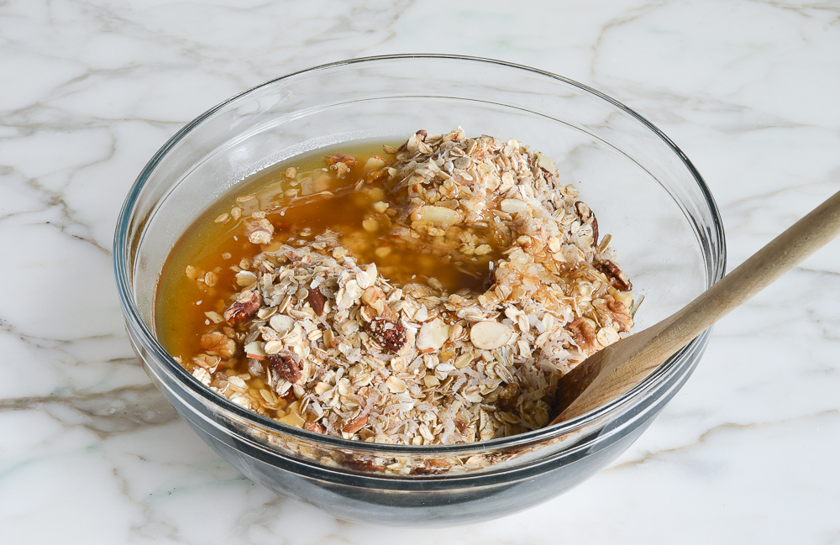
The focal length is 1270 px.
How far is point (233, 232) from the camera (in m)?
0.599
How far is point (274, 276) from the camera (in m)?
0.561
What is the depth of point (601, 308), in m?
0.567
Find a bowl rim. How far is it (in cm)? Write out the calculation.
Position in the image: (381, 448)
Opposite edges: (117, 288), (721, 275)
Size in the image = sqrt((721 - 117)^2 + (288 - 275)^2) = 604 px
True size ≈ 23.5 cm
Depth = focal length * true size / size in the image = 1270 * 23.5 / 604 = 49.4 cm
